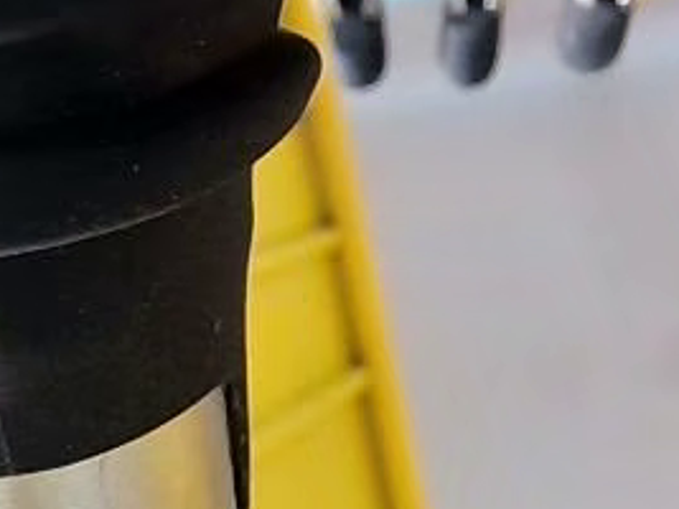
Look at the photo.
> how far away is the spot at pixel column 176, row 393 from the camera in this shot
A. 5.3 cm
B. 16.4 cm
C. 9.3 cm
C
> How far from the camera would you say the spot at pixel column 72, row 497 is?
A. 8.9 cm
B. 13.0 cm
A
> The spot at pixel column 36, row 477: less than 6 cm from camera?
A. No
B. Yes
A
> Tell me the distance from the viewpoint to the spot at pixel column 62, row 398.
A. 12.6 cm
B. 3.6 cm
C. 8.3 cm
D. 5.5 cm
C
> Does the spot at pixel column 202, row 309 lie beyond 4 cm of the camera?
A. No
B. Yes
B
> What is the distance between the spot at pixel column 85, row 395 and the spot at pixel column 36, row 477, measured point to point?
1.1 cm
